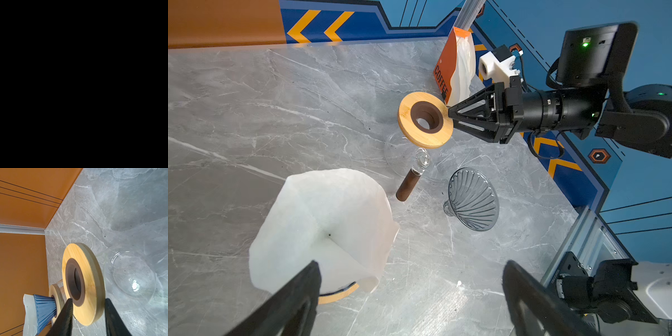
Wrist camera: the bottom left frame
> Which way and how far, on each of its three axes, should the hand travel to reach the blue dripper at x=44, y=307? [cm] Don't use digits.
Left by twelve centimetres; down by fifteen centimetres; forward by ten centimetres
